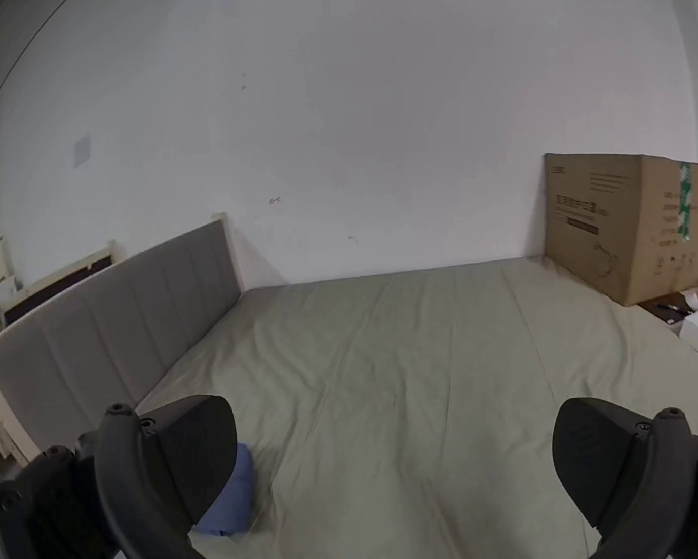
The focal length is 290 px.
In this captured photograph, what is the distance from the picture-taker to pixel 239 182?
4.001ft

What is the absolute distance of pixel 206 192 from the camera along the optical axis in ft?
4.121

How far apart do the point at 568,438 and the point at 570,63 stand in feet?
5.125

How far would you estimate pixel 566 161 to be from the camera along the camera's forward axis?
2.809ft

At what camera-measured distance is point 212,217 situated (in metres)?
1.294

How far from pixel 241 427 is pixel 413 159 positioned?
1.098 m

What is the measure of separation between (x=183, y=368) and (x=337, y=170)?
950 millimetres

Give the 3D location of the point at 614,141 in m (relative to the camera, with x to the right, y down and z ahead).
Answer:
(1.248, -0.661, 0.854)

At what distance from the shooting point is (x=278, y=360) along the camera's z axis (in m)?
0.808

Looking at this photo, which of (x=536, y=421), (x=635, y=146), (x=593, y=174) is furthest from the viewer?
(x=635, y=146)

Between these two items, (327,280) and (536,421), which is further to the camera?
(327,280)

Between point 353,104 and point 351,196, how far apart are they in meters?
0.397

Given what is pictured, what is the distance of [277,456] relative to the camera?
485mm

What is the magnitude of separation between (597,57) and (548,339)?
1.396 meters

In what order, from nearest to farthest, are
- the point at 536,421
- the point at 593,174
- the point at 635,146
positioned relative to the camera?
1. the point at 536,421
2. the point at 593,174
3. the point at 635,146

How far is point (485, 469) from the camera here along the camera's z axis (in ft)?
1.209

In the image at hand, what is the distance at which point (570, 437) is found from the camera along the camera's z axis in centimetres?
6.1

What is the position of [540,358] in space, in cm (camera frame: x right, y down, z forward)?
(45.3, 20.0, 57.5)

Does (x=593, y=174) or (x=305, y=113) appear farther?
(x=305, y=113)

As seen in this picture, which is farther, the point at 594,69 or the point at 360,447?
the point at 594,69

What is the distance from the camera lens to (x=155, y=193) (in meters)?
1.291

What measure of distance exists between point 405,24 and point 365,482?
1.505 metres

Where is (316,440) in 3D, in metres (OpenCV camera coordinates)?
(-0.073, 0.315, 0.513)
